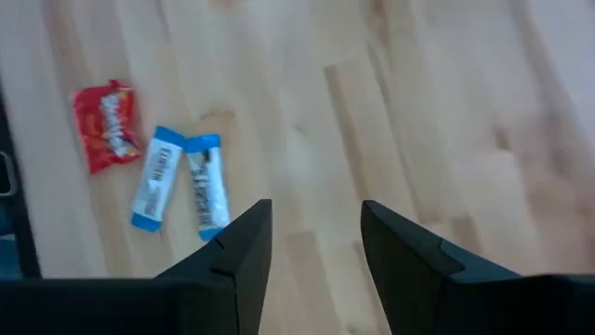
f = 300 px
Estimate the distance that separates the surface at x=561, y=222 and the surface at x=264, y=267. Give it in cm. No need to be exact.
around 27 cm
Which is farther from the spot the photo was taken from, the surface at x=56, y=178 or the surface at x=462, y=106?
the surface at x=56, y=178
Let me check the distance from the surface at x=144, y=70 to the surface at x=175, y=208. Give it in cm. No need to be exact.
around 14 cm
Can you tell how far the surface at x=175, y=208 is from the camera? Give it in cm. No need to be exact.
around 28 cm
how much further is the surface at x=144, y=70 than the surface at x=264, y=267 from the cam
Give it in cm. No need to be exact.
around 20 cm
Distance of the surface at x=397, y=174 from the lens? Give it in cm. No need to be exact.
around 26 cm
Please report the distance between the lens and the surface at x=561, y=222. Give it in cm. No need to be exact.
around 24 cm
